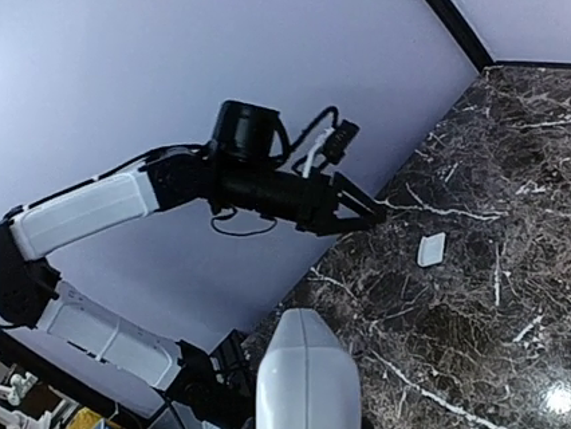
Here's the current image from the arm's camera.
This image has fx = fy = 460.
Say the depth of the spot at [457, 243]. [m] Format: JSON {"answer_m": 0.573}
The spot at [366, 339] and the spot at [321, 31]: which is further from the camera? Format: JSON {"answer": "spot at [321, 31]"}
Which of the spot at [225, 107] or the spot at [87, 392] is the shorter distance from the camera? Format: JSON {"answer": "spot at [225, 107]"}
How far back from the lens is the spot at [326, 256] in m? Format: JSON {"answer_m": 0.791}
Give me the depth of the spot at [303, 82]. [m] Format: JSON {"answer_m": 0.760}
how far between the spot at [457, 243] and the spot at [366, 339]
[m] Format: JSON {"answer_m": 0.175}
